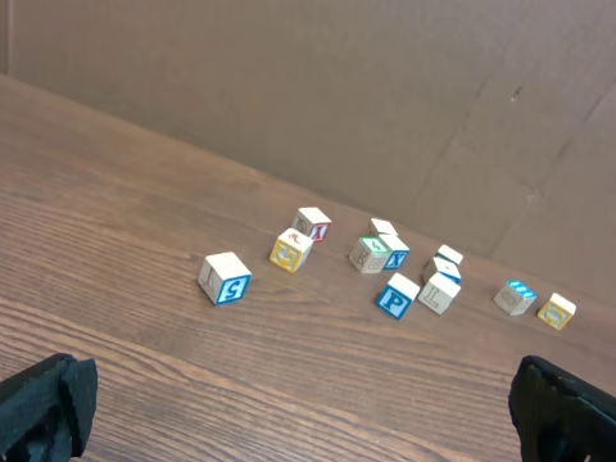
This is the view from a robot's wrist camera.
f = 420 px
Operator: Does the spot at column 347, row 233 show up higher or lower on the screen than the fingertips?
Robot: Higher
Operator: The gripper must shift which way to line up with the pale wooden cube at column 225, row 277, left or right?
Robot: Left
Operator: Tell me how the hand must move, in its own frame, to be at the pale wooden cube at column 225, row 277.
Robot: 0.050 meters to the left, 0.111 meters down, 0.219 meters forward
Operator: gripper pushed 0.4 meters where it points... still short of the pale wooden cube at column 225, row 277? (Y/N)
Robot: N
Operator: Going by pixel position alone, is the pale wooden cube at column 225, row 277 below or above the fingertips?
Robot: Above
